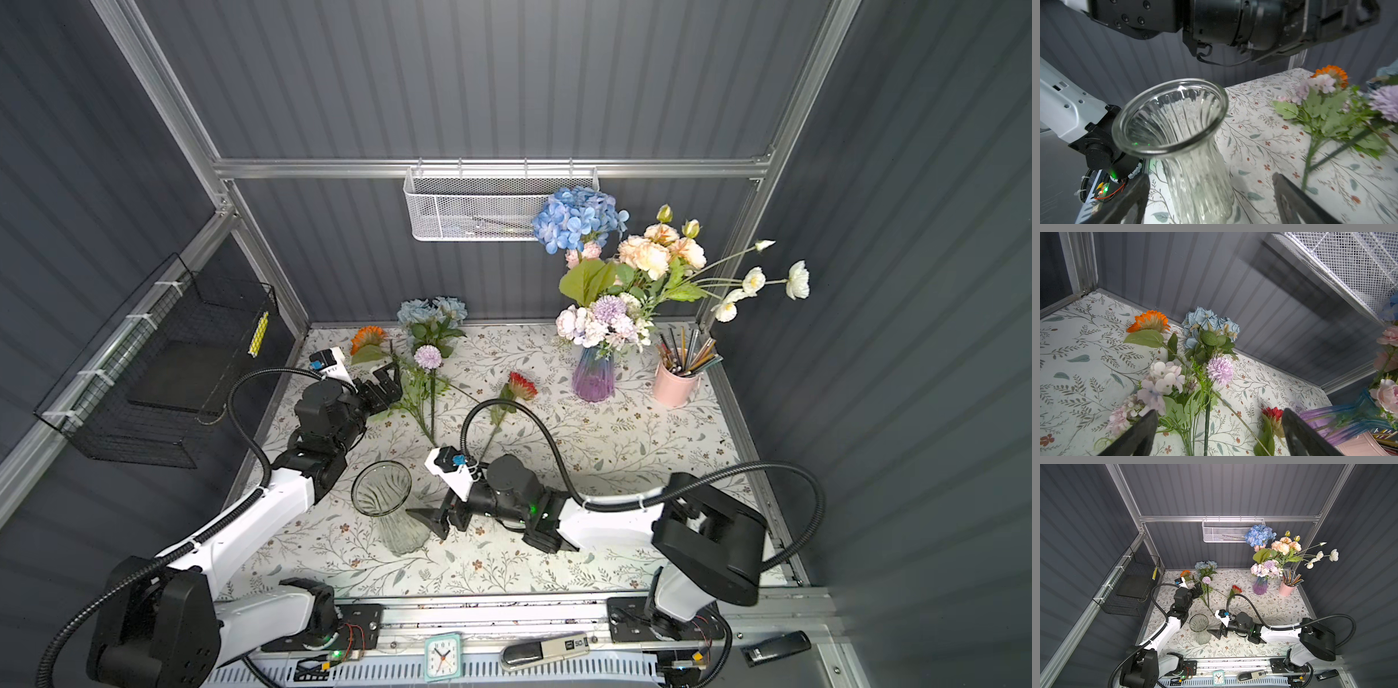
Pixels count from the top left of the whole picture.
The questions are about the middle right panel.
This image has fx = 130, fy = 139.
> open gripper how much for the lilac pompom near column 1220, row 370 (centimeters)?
5.3 centimeters.
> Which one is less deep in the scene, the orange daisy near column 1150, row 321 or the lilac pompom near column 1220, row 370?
The lilac pompom.
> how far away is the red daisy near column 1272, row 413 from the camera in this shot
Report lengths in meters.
0.357 meters.
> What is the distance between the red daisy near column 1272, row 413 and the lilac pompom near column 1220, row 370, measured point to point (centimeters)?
22.0 centimeters.
